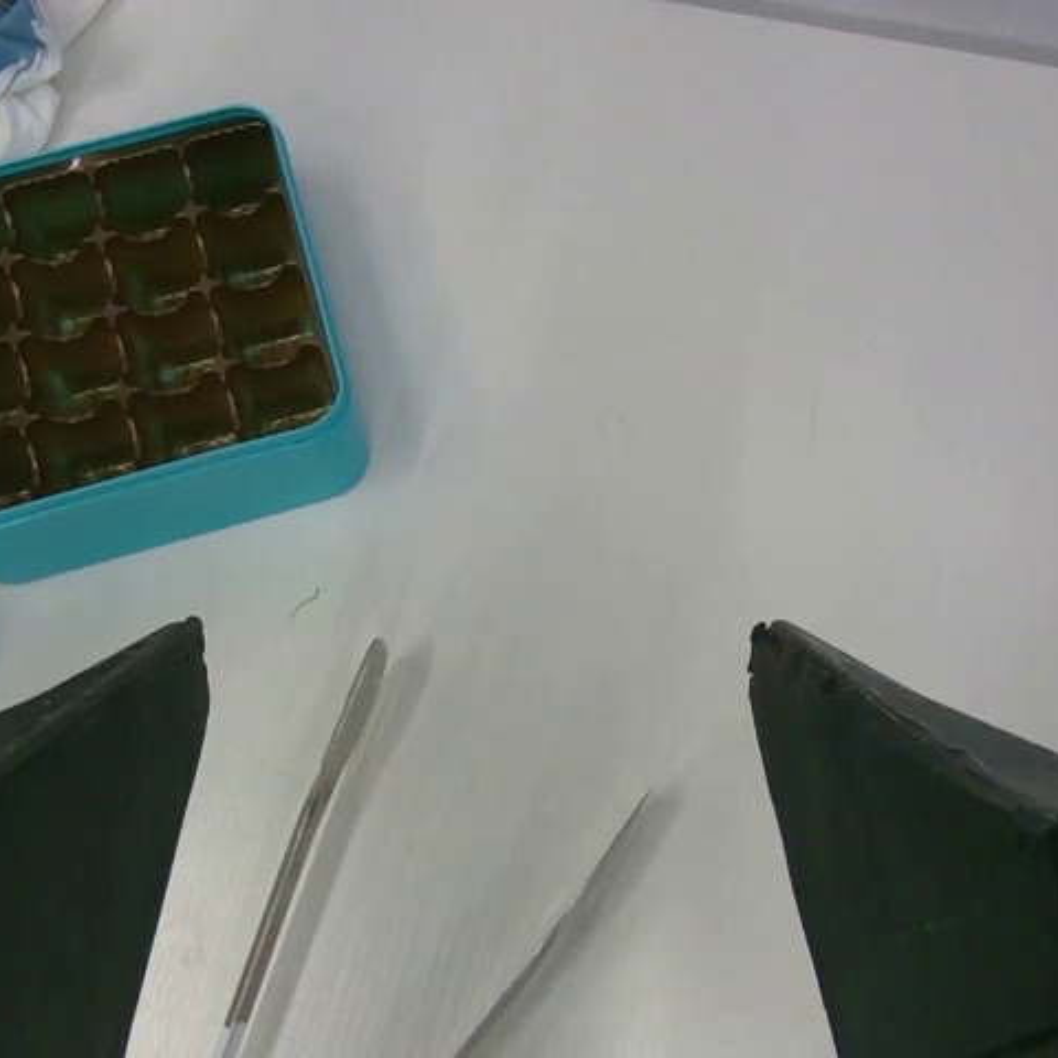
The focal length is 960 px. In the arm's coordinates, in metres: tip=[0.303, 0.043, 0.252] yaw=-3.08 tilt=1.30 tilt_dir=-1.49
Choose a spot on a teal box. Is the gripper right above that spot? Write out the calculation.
Teal box: pixel (128, 413)
Where the gripper would land: (507, 825)
Gap right in the image: about -0.155 m
Gap up in the image: about 0.159 m
Image right, in the arm's axes = (cos(yaw), sin(yaw)) = (cos(-3.08), sin(-3.08)) = (-0.998, -0.062)
Image up, in the arm's axes = (-sin(yaw), cos(yaw)) = (0.062, -0.998)
Move = gap right * image right + gap up * image up = -0.155 * (-0.998, -0.062) + 0.159 * (0.062, -0.998) = (0.165, -0.149) m
Goal = tip + move = (0.303, 0.043) + (0.165, -0.149) = (0.468, -0.106) m
Distance to move = sqrt(0.165^2 + (-0.149)^2) = 0.222 m
Lined up (within 0.02 m)? 0.222 >= 0.02, so no
